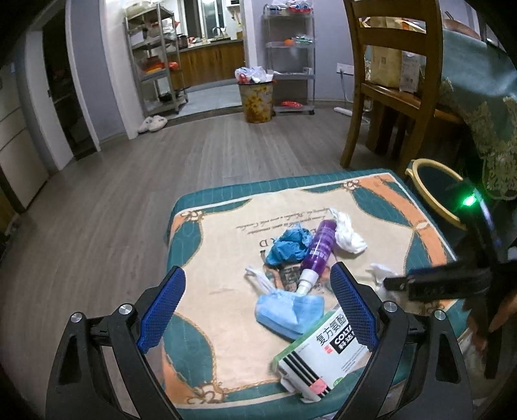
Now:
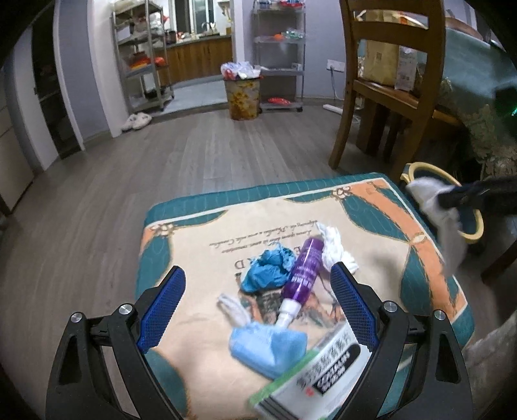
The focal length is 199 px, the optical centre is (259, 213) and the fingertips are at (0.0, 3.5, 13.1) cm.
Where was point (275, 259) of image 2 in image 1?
[295, 236]
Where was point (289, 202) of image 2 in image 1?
[305, 192]
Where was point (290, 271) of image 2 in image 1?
[308, 247]
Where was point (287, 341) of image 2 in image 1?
[307, 302]
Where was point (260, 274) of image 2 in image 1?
[283, 247]
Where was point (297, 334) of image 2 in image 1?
[315, 297]
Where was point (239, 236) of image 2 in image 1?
[262, 220]
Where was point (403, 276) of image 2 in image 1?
[407, 255]
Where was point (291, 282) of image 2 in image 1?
[310, 255]
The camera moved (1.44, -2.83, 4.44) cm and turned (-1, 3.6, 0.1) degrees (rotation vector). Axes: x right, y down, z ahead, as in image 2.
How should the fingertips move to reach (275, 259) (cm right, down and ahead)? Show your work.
Same point in image 1: (295, 236)
Lens distortion: small
With the camera's turn undone = (295, 236) rotated by (1, -3.6, -0.1) degrees = (282, 232)
Shift in y = 232 - 259 = -27 px
Pixels from centre = 232 - 213 = 19 px
Depth = (focal length × move down - pixels from centre × move ahead) / shift = (199 × (-2.83) - 19 × 4.44) / (-27) = (-563.17 - 84.36) / (-27) = -647.53 / (-27) = 24.0 cm
Right of the camera ≈ 2.0 cm
Down from the camera ≈ 5.7 cm
Offset = (right, down, depth) - fingertips = (2.0, 5.7, 24.0) - (0.0, 3.5, 13.1) = (2.0, 2.2, 10.9) cm
Between the fingers? no
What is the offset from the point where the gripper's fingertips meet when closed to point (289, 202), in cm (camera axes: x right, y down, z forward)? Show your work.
Same point in image 1: (305, 192)
Lens distortion: small
With the camera's turn undone = (305, 192) rotated by (1, -3.6, -0.1) degrees = (292, 189)
Shift in y = 189 - 202 = -13 px
Pixels from centre = 189 - 213 = -24 px
Depth = (focal length × move down - pixels from centre × move ahead) / shift = (199 × (-2.83) - (-24) × 4.44) / (-13) = (-563.17 - (-106.56)) / (-13) = -456.61 / (-13) = 35.1 cm
Right of the camera = (x - centre x) × depth / focal length = (289 - 259) × 35.1 / 199 = 5.3 cm
Down from the camera = (y - centre y) × depth / focal length = (202 - 213) × 35.1 / 199 = -1.9 cm
Offset = (right, down, depth) - fingertips = (5.3, -1.9, 35.1) - (0.0, 3.5, 13.1) = (5.3, -5.4, 22.0) cm
Between the fingers? no
